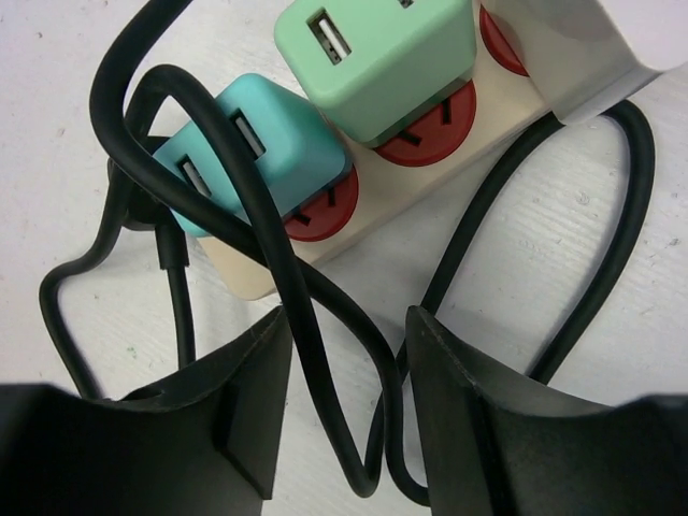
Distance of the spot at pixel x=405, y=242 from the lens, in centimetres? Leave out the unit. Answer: 16.9
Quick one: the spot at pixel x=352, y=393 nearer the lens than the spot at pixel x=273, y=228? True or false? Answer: false
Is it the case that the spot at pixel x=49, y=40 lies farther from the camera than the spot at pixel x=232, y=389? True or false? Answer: true
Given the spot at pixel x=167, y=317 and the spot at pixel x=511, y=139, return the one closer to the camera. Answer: spot at pixel x=511, y=139
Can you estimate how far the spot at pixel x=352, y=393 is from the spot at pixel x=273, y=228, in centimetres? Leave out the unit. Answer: 10.9
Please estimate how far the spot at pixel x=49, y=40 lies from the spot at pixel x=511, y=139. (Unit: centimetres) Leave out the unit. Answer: 21.6
